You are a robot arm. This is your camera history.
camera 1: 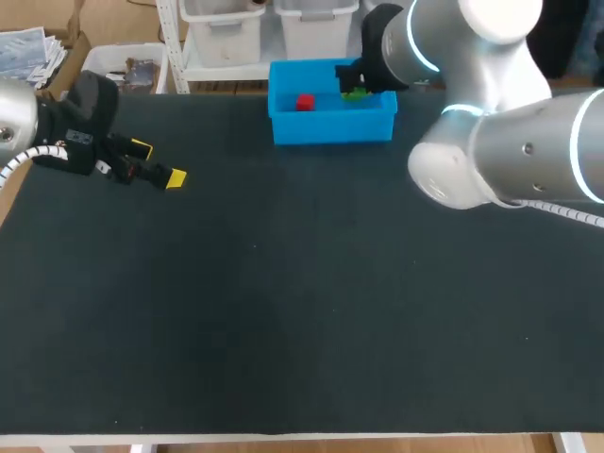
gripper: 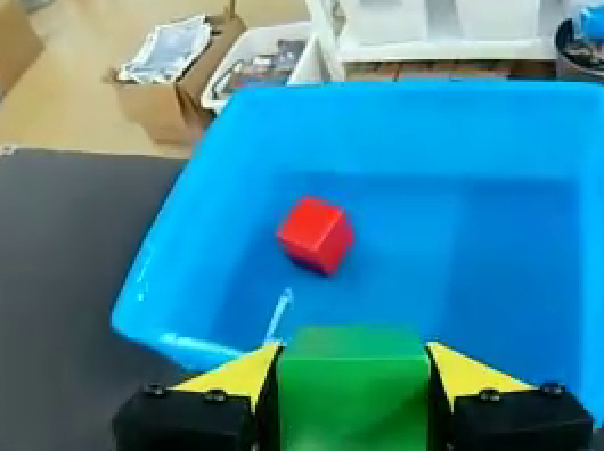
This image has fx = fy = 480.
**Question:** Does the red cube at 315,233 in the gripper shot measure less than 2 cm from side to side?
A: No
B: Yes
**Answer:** A

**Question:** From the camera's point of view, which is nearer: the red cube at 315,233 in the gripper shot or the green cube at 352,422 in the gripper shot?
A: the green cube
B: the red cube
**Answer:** A

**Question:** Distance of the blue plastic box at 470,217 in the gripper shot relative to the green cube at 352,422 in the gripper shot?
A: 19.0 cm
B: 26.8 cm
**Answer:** A

